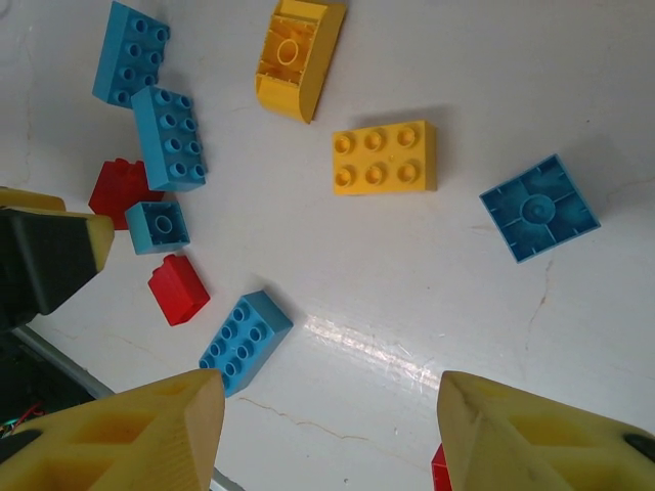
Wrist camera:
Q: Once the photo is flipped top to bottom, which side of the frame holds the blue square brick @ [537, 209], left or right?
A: right
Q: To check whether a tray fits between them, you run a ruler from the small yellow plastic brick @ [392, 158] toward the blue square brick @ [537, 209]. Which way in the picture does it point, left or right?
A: right
